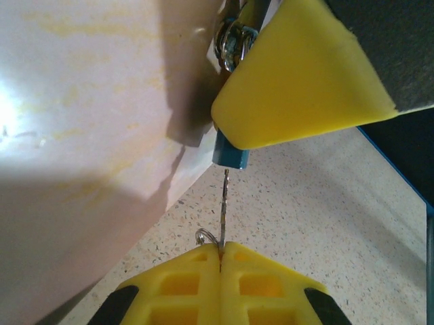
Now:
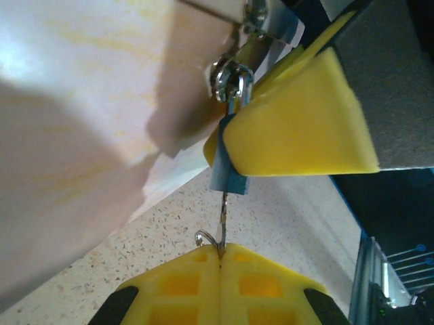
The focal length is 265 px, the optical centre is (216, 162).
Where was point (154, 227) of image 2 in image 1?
[187, 224]
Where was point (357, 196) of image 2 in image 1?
[415, 167]
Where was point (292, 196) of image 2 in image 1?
[338, 175]
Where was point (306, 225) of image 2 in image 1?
[358, 206]
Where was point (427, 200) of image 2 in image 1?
out of view
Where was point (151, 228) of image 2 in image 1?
[184, 226]
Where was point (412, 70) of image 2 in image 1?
out of view
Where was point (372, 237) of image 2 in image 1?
out of view
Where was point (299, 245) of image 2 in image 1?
[353, 228]
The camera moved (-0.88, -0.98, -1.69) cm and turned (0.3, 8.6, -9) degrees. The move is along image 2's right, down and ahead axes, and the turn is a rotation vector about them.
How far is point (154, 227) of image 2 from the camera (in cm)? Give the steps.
In image 1: (187, 224)
Lens distortion: small
With the camera's turn undone = (187, 224) rotated by (-0.3, -8.6, 9) degrees = (136, 219)
Disparity in x = 136 − 154 = -18 px
Pixels from centre = 136 − 216 = -80 px
Depth = (focal length × move right − pixels from centre × move ahead) ÷ disparity = (265 × (-0.88) − (-80) × (-1.69)) ÷ (-18) = (-233.2 − 135.2) ÷ (-18) = -368.4 ÷ (-18) = 20.5 cm
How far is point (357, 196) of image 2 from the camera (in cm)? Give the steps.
In image 1: (415, 167)
Lens distortion: small
With the camera's turn undone = (415, 167) rotated by (-0.3, -8.6, 9) degrees = (356, 193)
Disparity in y = 193 − 196 = -3 px, too small to triangulate
Depth by eye ≈ 71.7 cm
